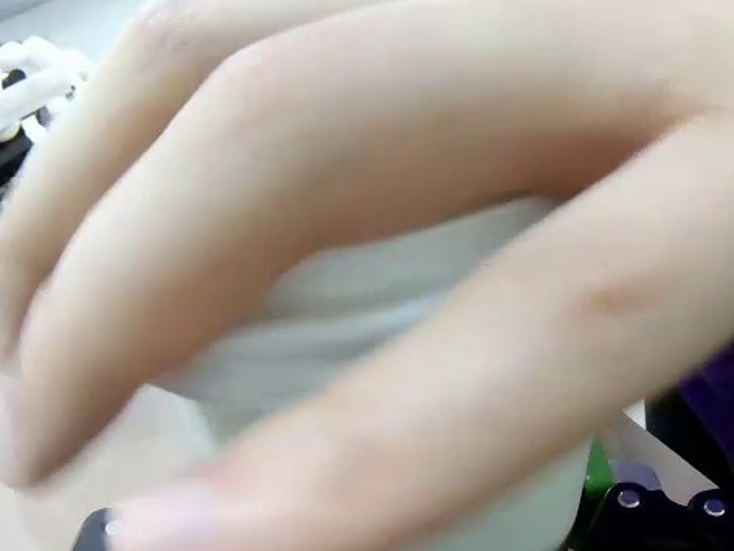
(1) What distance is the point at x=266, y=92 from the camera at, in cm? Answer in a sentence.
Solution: The point at x=266, y=92 is at a depth of 5.8 cm.
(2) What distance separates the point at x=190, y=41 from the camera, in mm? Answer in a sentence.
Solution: The point at x=190, y=41 has a depth from the camera of 73 mm.
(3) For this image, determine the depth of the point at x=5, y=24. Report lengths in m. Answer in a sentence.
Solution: Relative to the camera, the point at x=5, y=24 sits at a depth of 4.439 m.
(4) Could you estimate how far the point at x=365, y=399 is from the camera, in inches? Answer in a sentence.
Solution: The depth of the point at x=365, y=399 is 2.1 in.
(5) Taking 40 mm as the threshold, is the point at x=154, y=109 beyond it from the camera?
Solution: yes
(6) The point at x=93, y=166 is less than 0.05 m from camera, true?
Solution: no
